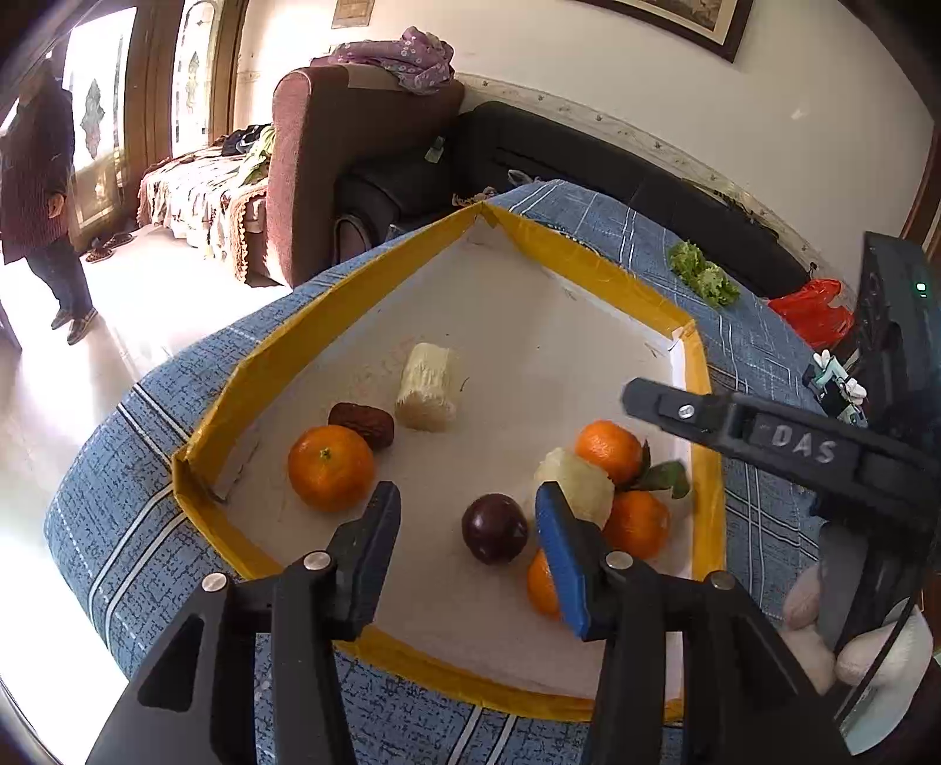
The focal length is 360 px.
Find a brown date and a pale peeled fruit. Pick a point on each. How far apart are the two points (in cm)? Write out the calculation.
Brown date: pixel (361, 424), depth ≈ 15.0 cm
Pale peeled fruit: pixel (573, 480), depth ≈ 14.4 cm
Offset across the image ≈ 9.3 cm
Depth offset = 15.0 - 14.4 = 0.6 cm
Total distance = √(offset across the image² + depth offset²) = √(9.3² + 0.6²) = 9.3 cm
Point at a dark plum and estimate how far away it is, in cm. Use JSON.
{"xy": [494, 528], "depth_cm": 13.2}
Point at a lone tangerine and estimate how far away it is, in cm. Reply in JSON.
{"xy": [330, 467], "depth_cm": 12.4}
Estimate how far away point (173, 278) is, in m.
1.241
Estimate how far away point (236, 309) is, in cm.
122.8
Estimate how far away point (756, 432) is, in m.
0.080
